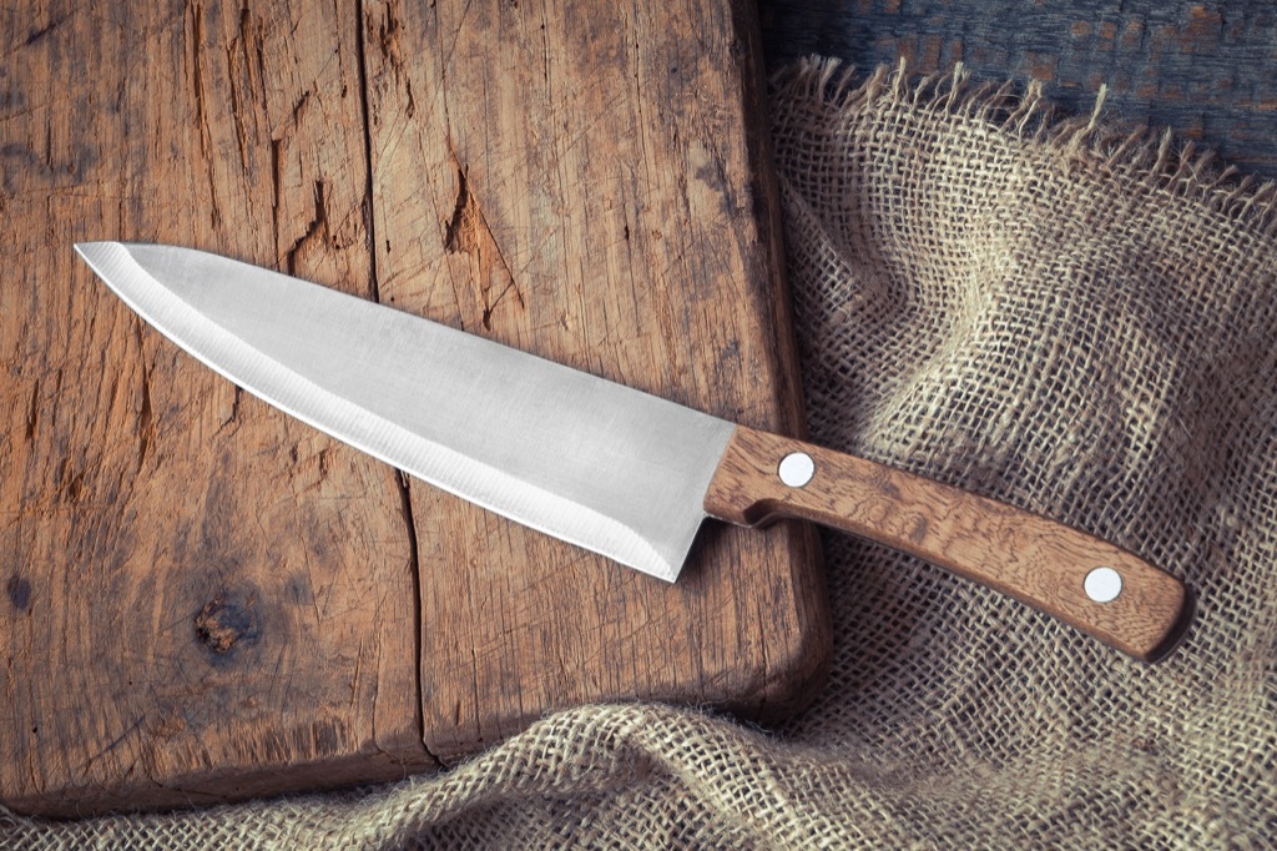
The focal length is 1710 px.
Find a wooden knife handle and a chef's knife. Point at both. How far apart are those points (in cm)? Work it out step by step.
Wooden knife handle: at (958, 537), depth ≈ 43.5 cm
Chef's knife: at (604, 441), depth ≈ 46.1 cm
Difference in the image plane ≈ 9.4 cm
Depth difference = 46.1 - 43.5 = 2.6 cm
Distance = √(difference in the image plane² + depth difference²) = √(9.4² + 2.6²) = 9.8 cm
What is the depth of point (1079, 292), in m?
0.49
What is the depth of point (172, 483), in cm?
49.4
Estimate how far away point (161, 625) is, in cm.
48.6
